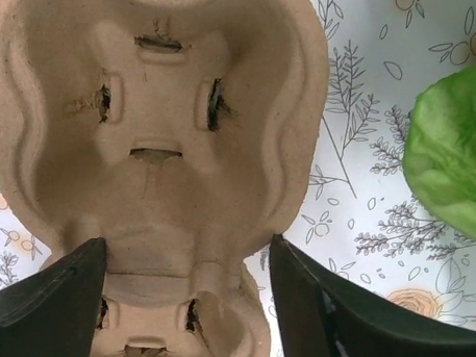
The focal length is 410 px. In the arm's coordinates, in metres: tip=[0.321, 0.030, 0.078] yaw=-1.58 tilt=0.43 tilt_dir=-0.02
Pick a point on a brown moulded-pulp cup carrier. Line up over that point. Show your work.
Brown moulded-pulp cup carrier: pixel (156, 70)
Where the gripper would land: (187, 246)
Error right in the picture ≈ -0.013 m
Error up in the picture ≈ 0.057 m
Picture right, in the arm's axes = (cos(yaw), sin(yaw)) = (cos(-1.58), sin(-1.58)) = (-0.009, -1.000)
Picture up, in the arm's axes = (-sin(yaw), cos(yaw)) = (1.000, -0.009)
Move = error right × picture right + error up × picture up = -0.013 × (-0.009, -1.000) + 0.057 × (1.000, -0.009) = (0.057, 0.012) m
Goal = tip + move = (0.321, 0.030) + (0.057, 0.012) = (0.378, 0.042) m
Distance to move = √(0.057² + 0.012²) = 0.058 m
Already lined up (within 0.02 m)? 0.058 ≥ 0.02, so no
